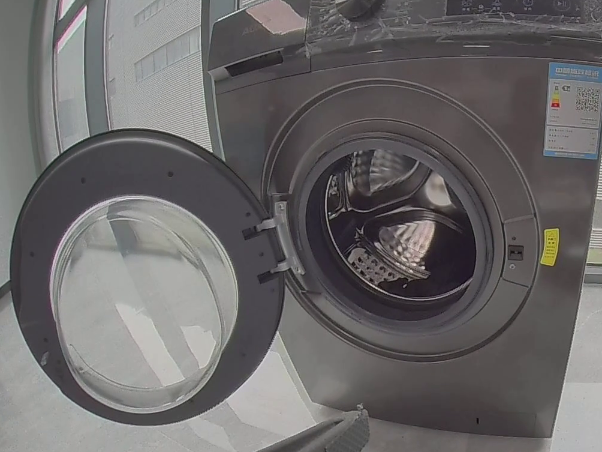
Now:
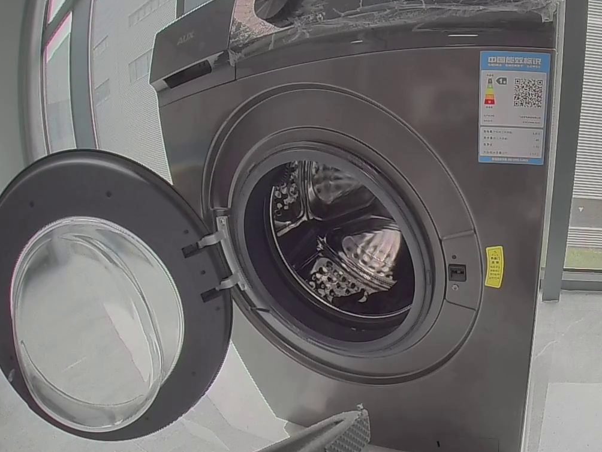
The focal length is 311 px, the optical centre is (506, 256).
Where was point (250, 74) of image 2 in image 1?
[327, 67]
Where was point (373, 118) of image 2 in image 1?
[450, 114]
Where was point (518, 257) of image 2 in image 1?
[571, 239]
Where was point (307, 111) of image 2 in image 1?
[385, 104]
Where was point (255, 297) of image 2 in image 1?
[308, 280]
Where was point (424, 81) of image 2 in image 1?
[500, 84]
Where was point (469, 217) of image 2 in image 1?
[530, 203]
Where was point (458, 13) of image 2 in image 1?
[532, 29]
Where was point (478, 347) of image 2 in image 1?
[528, 322]
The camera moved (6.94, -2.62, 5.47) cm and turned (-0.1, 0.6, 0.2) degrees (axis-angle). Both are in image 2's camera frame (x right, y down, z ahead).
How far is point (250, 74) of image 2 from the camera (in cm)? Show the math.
Match in image 1: (327, 67)
Lens distortion: too large to triangulate
Depth by eye ≈ 27.0 cm
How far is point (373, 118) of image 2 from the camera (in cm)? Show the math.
Match in image 1: (450, 114)
Lens distortion: too large to triangulate
Depth by eye ≈ 30.1 cm
